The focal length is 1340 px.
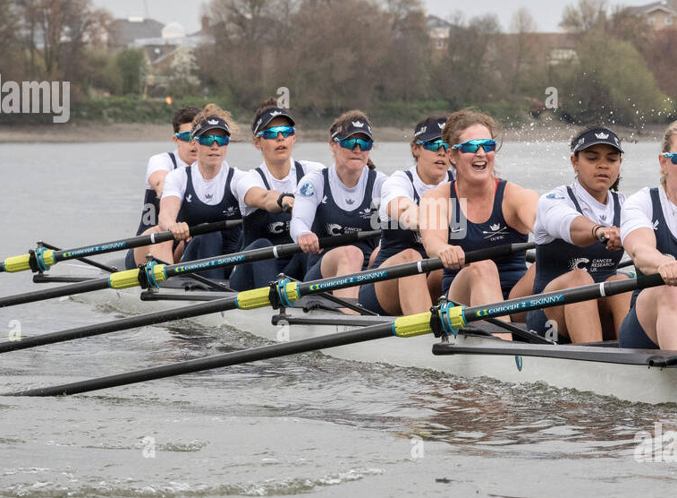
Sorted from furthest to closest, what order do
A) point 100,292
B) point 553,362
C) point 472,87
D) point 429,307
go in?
point 472,87 → point 100,292 → point 429,307 → point 553,362

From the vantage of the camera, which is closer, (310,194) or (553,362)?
(553,362)

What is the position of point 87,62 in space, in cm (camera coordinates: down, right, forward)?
(-822, -1106, 5979)

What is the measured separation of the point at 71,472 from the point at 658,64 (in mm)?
41049

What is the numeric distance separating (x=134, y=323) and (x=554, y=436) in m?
2.75

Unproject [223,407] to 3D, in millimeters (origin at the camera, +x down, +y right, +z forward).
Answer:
(825, -602, 7032)

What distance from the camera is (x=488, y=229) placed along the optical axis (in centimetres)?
726

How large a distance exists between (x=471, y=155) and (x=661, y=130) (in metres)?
39.6

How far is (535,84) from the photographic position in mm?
44035

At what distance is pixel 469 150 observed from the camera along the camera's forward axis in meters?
6.96

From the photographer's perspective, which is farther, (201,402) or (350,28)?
(350,28)

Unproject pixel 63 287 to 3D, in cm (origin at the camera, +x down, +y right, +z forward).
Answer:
(26, -182, 898)

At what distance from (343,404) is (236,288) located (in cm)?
276

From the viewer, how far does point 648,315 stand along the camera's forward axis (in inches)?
244

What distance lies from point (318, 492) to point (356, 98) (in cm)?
4658

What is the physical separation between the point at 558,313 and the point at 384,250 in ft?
5.01

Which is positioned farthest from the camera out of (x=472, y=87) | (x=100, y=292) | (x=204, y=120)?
(x=472, y=87)

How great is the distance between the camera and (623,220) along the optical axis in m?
6.09

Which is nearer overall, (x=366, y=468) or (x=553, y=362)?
(x=366, y=468)

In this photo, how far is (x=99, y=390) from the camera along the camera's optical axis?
7.61 m

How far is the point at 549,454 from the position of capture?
220 inches

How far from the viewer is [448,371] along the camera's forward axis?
7.47 m

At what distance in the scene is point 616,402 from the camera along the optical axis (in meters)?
6.21
